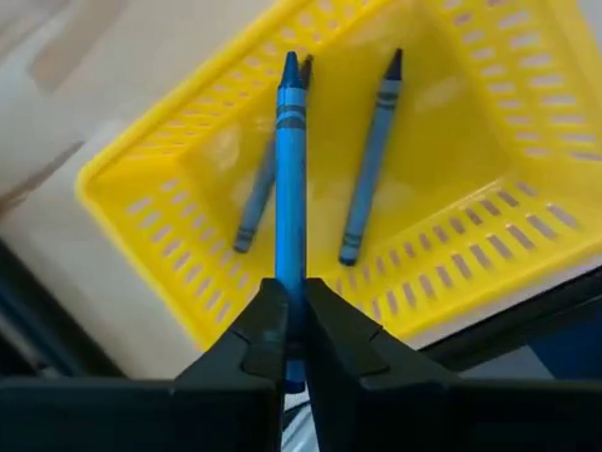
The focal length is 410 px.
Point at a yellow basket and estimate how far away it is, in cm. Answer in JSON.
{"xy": [143, 214], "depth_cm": 16.3}
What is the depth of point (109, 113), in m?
0.195
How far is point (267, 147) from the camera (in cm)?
18.4
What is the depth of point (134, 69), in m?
0.185
